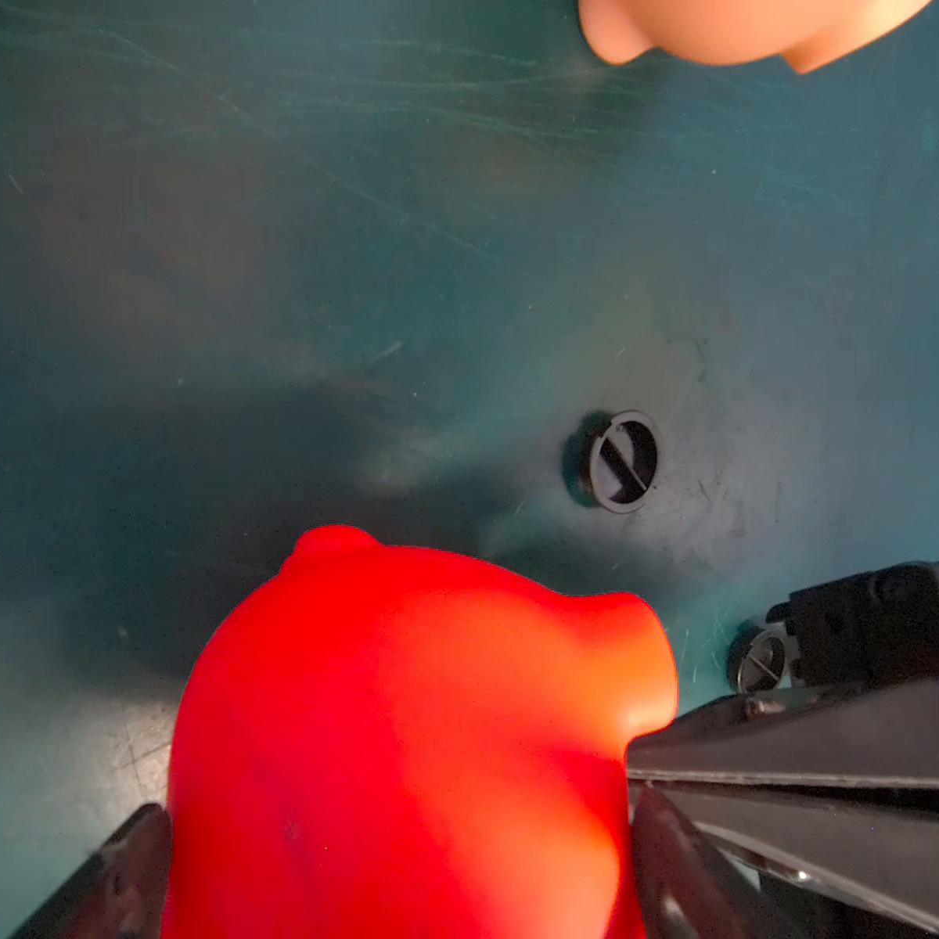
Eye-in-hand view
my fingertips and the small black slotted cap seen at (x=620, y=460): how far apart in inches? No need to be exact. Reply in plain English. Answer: Estimated at 6in.
